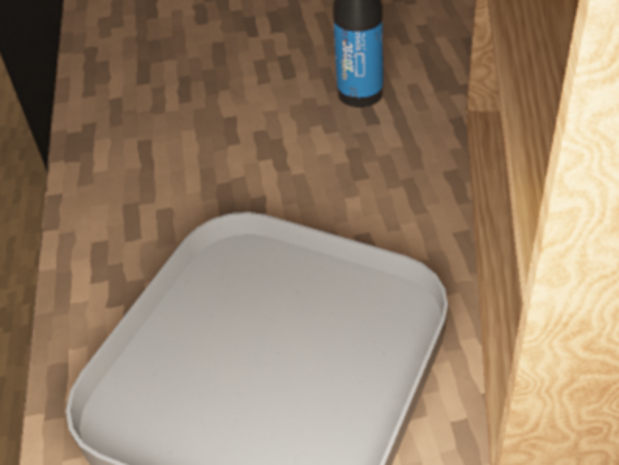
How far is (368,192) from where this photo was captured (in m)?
0.812

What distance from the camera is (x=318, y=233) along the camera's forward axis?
738 millimetres

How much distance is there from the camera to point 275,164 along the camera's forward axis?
2.790ft

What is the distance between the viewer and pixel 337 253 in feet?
2.451

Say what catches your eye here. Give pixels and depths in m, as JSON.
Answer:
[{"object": "tray", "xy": [264, 378], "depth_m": 0.668}, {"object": "bottle", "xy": [359, 35], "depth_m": 0.836}]

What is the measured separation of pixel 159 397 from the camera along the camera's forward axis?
66.5 cm

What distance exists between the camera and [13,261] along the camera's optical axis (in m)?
1.897

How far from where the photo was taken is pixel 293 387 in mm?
660

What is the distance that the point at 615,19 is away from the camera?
0.286 m

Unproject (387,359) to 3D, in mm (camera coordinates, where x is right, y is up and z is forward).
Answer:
(66, -105, 671)
